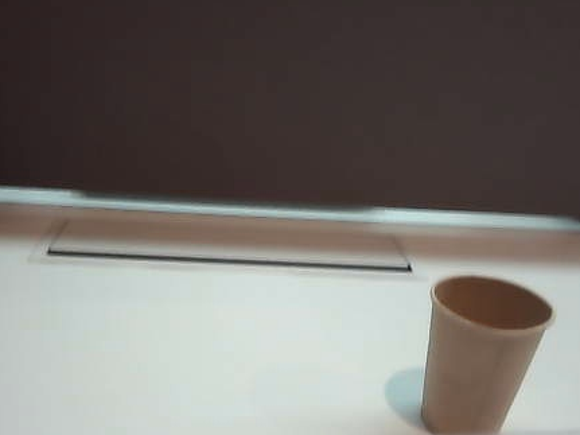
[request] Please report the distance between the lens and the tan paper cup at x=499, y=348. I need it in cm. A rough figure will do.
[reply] Maybe 35 cm.
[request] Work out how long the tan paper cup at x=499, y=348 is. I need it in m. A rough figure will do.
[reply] Roughly 0.10 m at its longest.
